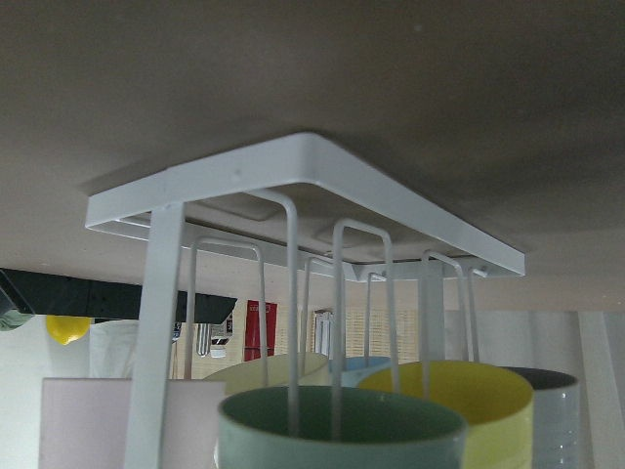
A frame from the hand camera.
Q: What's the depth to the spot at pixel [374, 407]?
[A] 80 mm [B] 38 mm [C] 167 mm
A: [C] 167 mm
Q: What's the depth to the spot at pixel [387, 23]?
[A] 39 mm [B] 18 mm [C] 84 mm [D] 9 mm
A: [C] 84 mm
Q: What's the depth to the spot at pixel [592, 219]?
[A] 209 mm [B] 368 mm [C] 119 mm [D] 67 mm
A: [A] 209 mm
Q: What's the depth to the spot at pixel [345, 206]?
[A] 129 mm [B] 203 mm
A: [B] 203 mm
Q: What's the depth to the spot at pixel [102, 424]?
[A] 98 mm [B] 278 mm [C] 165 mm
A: [C] 165 mm
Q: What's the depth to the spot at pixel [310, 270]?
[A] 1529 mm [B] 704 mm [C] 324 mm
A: [C] 324 mm
